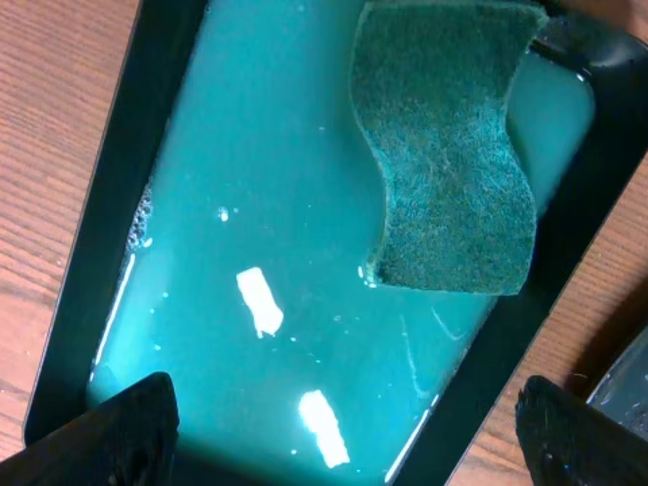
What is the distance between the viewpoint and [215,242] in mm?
216

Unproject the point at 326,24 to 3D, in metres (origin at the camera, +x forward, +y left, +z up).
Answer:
(0.187, -0.001, 0.093)

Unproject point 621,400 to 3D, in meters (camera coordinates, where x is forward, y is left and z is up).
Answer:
(0.213, -0.151, -0.080)

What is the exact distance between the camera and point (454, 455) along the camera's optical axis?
0.664 feet

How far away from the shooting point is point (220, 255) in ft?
0.712

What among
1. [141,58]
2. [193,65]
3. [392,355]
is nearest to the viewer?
[141,58]

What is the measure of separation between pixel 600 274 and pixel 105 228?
233mm

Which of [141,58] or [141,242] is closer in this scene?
[141,58]

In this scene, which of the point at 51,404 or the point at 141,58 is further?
the point at 51,404

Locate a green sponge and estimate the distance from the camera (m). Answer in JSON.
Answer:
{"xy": [454, 149], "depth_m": 0.172}

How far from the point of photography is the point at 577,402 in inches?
2.99

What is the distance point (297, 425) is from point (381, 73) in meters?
0.182

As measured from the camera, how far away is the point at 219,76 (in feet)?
0.642

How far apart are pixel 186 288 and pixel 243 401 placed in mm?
69

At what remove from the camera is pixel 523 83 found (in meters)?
0.184

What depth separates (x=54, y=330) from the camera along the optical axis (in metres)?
0.198

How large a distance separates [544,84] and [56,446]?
20.4 cm

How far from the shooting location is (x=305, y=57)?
19.0 centimetres
